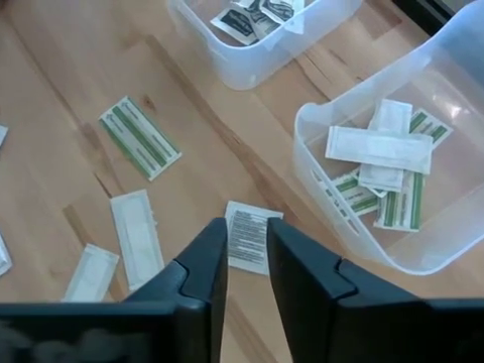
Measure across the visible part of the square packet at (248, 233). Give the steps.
True size ≈ 5.6 cm
Edges: (240, 268), (255, 206)
Size in pixels = √((255 - 240)² + (268 - 206)²) = 64 px
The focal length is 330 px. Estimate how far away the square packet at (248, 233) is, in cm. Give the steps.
Distance from the camera = focal length · true size / size in pixels = 330 · 5.6 / 64 = 28.9 cm
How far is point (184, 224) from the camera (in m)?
0.30
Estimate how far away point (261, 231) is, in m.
0.29
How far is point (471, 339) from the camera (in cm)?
3.5
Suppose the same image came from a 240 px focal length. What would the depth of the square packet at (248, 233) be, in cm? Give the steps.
Distance from the camera = focal length · true size / size in pixels = 240 · 5.6 / 64 = 21.0 cm
